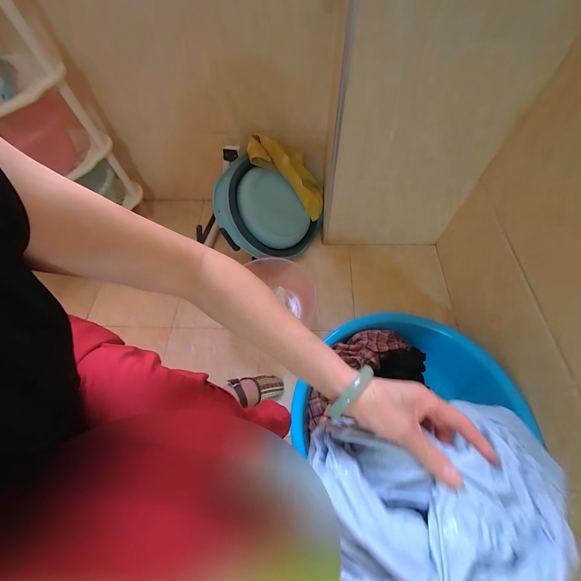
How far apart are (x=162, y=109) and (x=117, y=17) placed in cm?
21.7

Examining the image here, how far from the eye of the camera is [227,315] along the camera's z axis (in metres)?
0.301

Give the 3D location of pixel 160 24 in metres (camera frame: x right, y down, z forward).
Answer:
(-0.312, -0.640, 0.638)

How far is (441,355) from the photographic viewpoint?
0.624 m

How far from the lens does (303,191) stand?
90.1cm

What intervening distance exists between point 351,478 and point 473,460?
115 mm

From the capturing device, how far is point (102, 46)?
68.6 centimetres

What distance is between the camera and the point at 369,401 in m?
0.261

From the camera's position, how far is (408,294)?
919 mm

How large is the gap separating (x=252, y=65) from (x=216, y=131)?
0.836 feet

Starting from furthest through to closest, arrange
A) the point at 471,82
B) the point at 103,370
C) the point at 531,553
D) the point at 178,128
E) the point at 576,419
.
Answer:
the point at 178,128 > the point at 471,82 > the point at 576,419 > the point at 103,370 > the point at 531,553

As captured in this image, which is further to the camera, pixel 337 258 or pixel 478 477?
pixel 337 258

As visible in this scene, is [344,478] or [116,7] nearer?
[344,478]

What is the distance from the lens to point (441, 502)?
0.228 metres

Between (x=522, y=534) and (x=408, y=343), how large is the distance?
1.509 ft

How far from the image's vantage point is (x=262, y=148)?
0.811 m

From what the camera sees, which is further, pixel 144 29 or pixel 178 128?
pixel 178 128

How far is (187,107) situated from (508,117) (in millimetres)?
860

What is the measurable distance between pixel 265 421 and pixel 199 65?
2.844 ft

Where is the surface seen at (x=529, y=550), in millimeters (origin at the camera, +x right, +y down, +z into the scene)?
(190, 206, 210)

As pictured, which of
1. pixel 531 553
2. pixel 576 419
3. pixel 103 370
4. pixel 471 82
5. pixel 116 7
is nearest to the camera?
pixel 531 553

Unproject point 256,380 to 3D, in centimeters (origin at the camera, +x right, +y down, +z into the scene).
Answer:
(-9.4, 24.8, 73.5)

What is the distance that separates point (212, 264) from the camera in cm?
29.5
